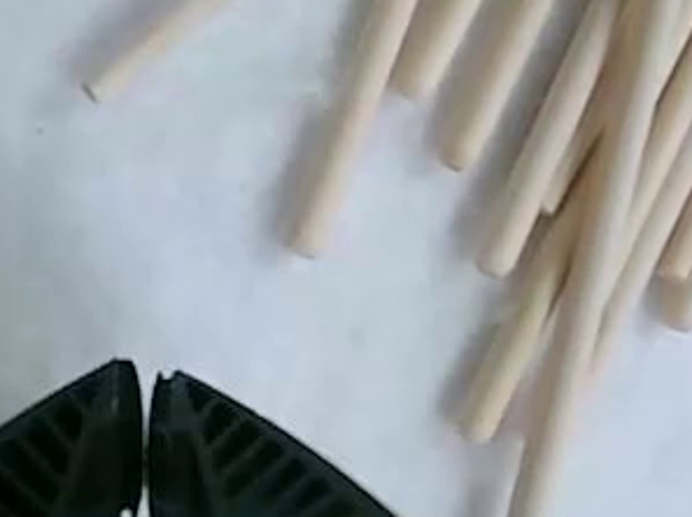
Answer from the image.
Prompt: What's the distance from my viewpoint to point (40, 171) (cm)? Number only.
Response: 14.0

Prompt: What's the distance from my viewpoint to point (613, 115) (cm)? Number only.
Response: 17.3

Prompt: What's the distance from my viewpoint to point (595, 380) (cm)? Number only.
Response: 17.8

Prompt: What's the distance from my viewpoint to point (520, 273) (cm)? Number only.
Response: 17.5

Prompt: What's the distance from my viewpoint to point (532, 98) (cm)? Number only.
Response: 17.5

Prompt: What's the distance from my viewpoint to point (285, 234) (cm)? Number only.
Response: 15.6

